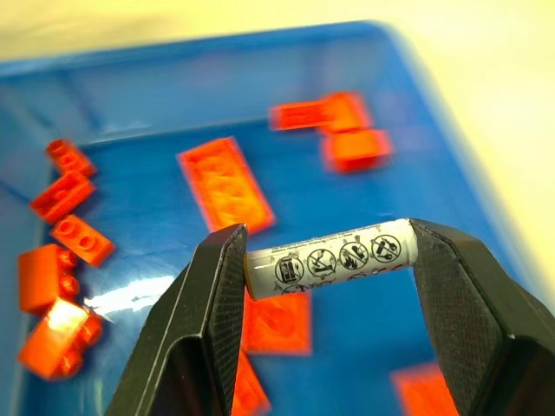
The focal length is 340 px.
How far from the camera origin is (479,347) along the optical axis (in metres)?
0.06

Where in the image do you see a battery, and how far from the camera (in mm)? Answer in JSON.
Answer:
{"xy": [329, 256], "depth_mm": 94}

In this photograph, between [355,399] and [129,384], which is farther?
[355,399]

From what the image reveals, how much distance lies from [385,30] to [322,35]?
35 millimetres

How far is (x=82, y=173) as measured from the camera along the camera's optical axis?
0.21 meters

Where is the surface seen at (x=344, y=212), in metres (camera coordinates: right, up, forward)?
(0.041, -0.003, 0.196)

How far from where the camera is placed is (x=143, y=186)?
8.03 inches

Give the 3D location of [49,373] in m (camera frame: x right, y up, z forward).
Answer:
(-0.096, -0.071, 0.145)

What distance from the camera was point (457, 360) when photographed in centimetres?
7.0

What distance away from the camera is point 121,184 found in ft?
0.68

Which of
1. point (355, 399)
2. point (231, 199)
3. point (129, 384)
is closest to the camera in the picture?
point (129, 384)

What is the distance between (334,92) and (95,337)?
19.8 centimetres

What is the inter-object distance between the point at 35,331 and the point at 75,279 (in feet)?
0.10

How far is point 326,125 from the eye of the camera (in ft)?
0.74

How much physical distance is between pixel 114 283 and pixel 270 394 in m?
0.10

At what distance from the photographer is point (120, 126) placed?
21.4cm

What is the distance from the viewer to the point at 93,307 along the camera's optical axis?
0.17 m

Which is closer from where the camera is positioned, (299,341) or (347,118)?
(299,341)
